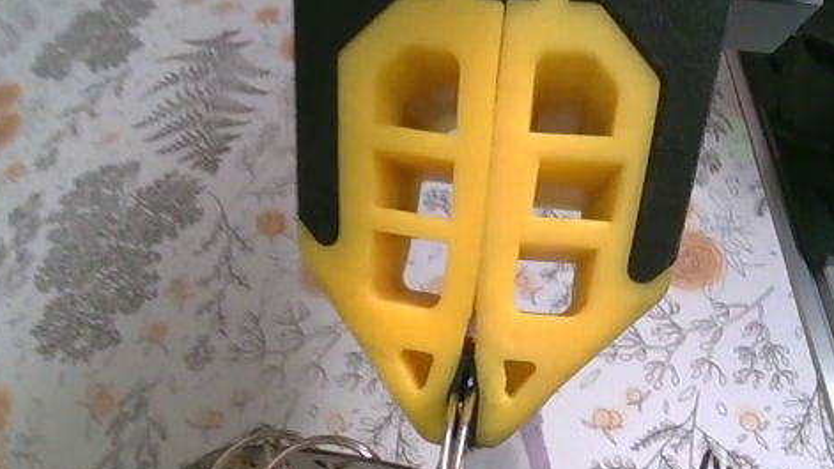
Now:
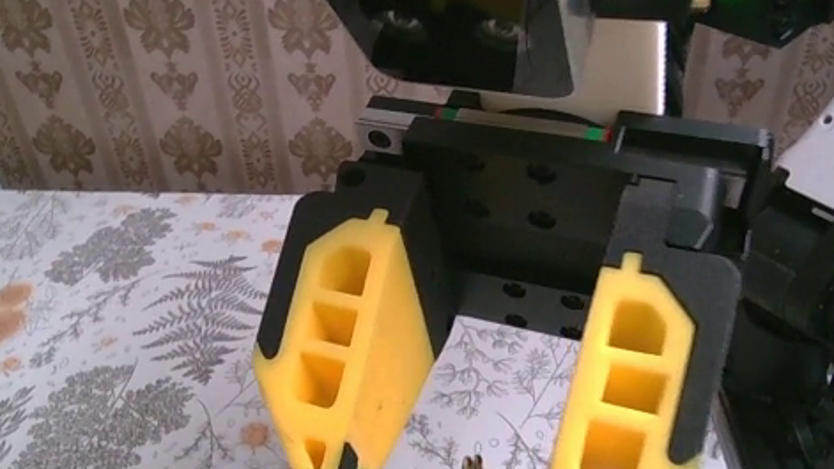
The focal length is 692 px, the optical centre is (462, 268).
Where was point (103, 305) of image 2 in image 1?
[97, 98]
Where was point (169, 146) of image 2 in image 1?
out of view
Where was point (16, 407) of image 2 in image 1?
[30, 214]
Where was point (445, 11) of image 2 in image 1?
moved
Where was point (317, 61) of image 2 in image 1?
out of view
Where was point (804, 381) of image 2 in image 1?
out of view
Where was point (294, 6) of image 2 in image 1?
out of view
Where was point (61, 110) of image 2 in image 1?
out of view
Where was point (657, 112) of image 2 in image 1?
out of view
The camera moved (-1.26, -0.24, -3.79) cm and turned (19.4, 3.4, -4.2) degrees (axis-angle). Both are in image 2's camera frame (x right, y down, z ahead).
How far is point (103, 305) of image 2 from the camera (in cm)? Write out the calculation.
In image 1: (97, 98)
Lens distortion: small
Corrected for the turn = (97, 98) rotated by (-19.4, -3.4, 4.2) degrees = (60, 306)
Disparity in x = 60 - 103 = -43 px
Pixels from centre = 60 - 462 = -402 px
Depth = (focal length * move right - pixels from centre * move ahead) / disparity = (692 * (-1.26) - (-402) * (-3.79)) / (-43) = (-871.92 - 1523.58) / (-43) = -2395.5 / (-43) = 55.7 cm
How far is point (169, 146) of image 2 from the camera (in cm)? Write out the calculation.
In image 1: out of view, so can't triangulate
Estimated depth ~ 73.9 cm
